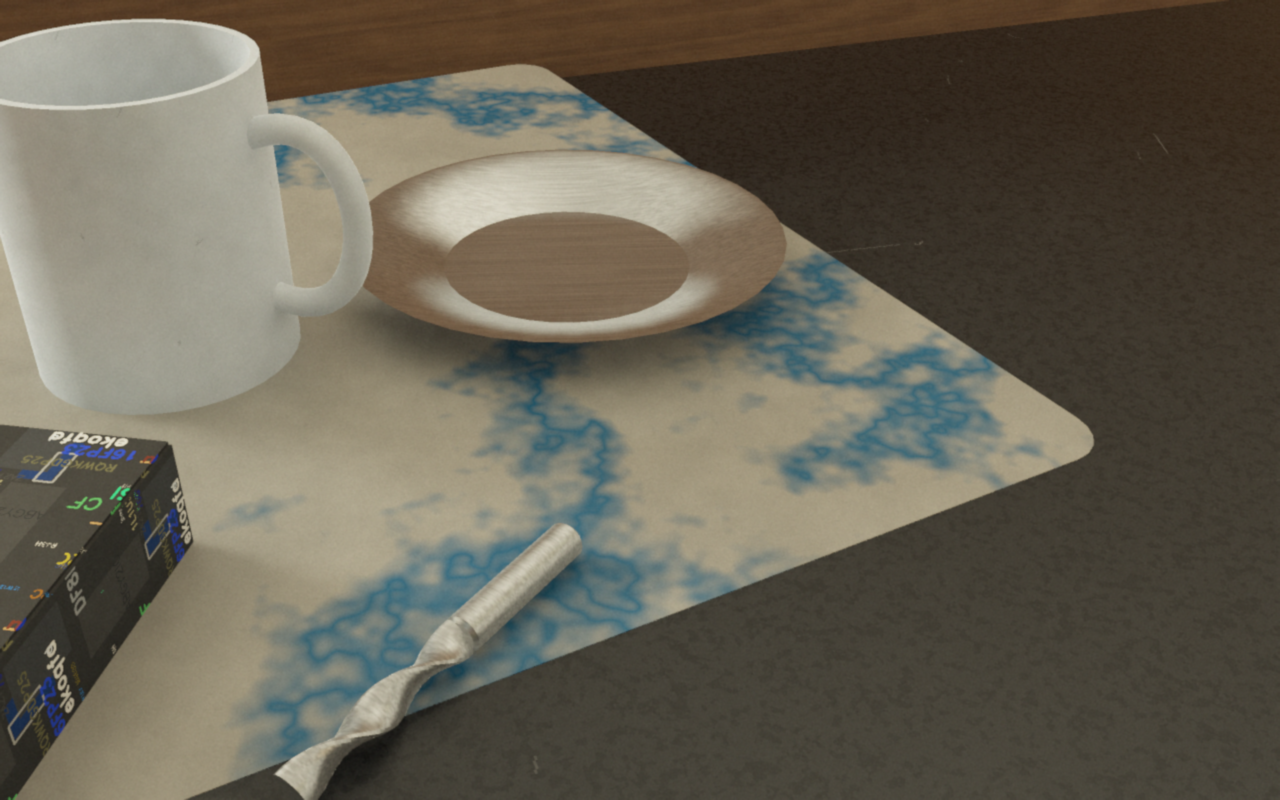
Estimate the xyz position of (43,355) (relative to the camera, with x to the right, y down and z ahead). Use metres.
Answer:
(-0.201, -0.015, 0.420)

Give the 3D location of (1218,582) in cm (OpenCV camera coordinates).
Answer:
(16.7, 5.3, 35.9)

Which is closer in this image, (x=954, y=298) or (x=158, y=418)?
(x=158, y=418)

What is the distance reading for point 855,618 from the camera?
0.343 metres

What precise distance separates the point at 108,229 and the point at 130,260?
12 mm

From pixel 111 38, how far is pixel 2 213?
8.1 cm

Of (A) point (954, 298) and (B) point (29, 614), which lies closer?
(B) point (29, 614)

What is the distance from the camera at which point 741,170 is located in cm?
60.9

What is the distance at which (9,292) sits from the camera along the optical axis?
1.605 ft

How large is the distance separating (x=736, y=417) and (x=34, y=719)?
23.0 centimetres

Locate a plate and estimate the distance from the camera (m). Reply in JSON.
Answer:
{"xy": [570, 246], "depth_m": 0.524}

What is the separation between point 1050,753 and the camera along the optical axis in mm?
305

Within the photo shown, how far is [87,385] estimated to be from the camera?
415 millimetres

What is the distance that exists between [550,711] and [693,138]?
0.396 metres

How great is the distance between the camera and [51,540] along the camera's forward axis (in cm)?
30.9

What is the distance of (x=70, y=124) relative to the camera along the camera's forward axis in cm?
36.4

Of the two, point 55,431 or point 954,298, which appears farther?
point 954,298

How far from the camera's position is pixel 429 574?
0.355 m
